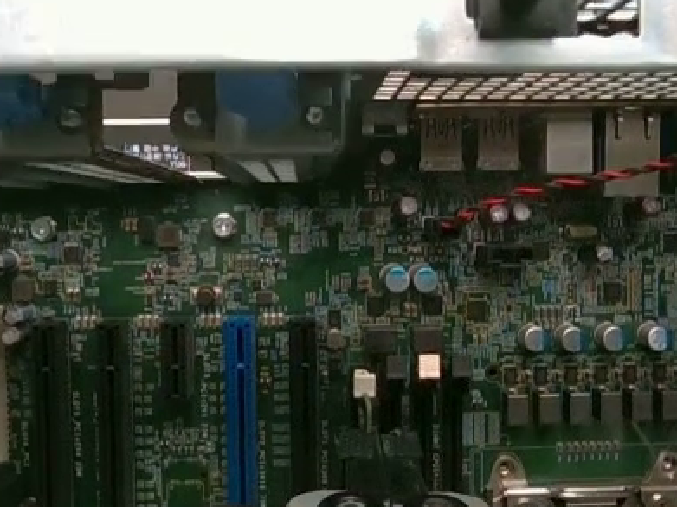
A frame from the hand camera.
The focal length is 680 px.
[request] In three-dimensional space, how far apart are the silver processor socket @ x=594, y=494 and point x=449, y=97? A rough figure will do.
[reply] Around 143 mm.
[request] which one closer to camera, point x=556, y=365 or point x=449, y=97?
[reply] Point x=449, y=97.
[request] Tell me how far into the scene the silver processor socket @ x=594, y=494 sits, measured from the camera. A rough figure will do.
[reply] Around 232 mm.
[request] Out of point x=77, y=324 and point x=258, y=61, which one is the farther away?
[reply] Point x=77, y=324.
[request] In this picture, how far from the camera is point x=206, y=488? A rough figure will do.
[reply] Around 231 mm.
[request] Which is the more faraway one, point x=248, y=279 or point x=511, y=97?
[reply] Point x=248, y=279.
